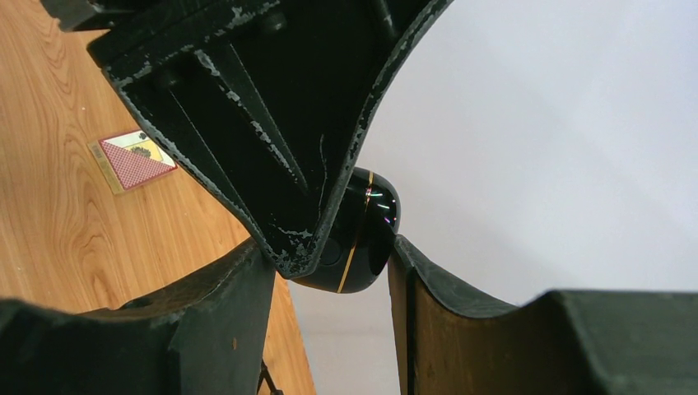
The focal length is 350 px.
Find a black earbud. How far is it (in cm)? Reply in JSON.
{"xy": [357, 250], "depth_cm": 12.3}
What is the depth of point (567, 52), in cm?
50.2
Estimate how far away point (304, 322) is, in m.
0.717
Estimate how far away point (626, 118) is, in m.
0.490
